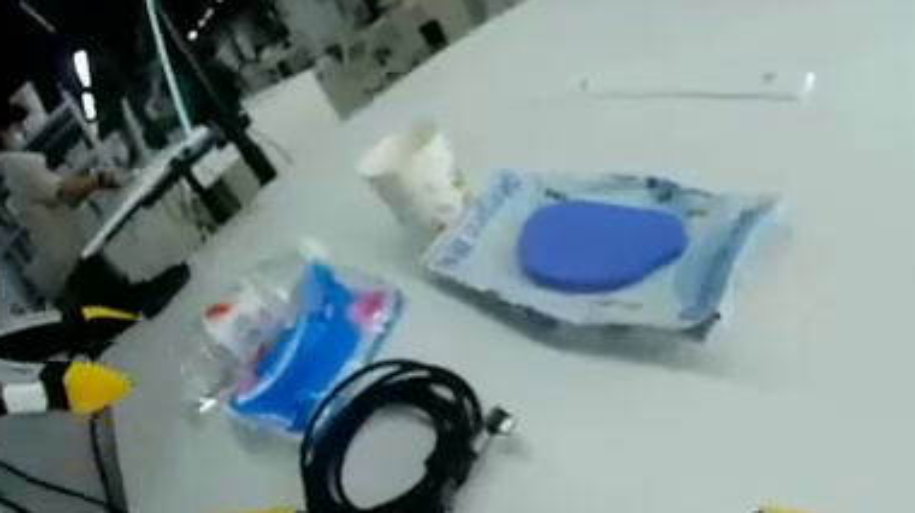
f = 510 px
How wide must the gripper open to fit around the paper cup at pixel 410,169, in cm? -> 6
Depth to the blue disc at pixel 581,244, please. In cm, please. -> 29
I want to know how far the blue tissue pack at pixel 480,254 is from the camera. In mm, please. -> 338
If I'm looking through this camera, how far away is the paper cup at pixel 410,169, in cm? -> 32
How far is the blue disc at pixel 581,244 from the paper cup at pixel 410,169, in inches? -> 5
